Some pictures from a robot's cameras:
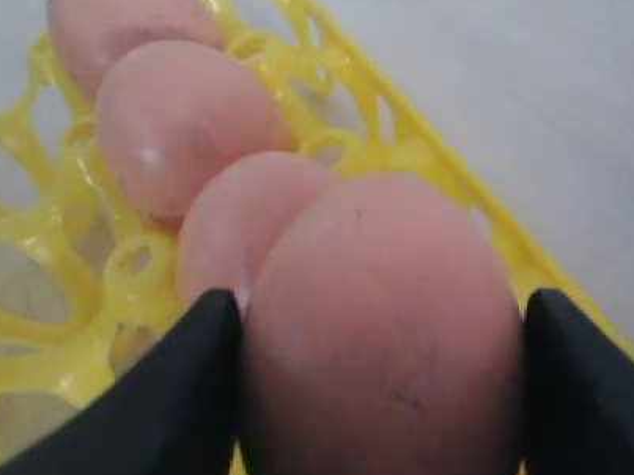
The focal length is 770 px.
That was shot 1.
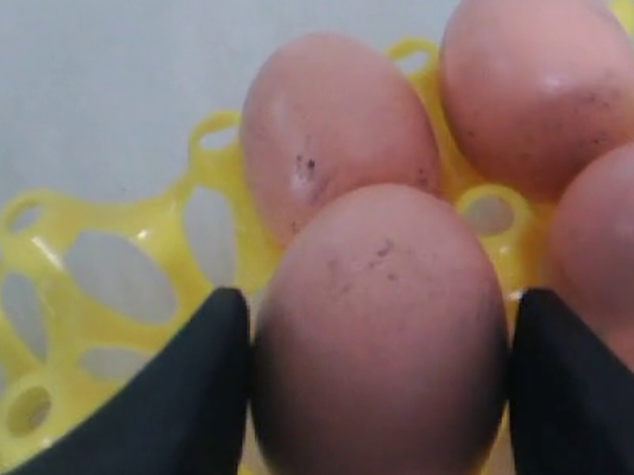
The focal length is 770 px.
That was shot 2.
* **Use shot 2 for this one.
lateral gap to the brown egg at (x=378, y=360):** Left: 1 mm.
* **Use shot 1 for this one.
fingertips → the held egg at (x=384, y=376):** 28 mm.
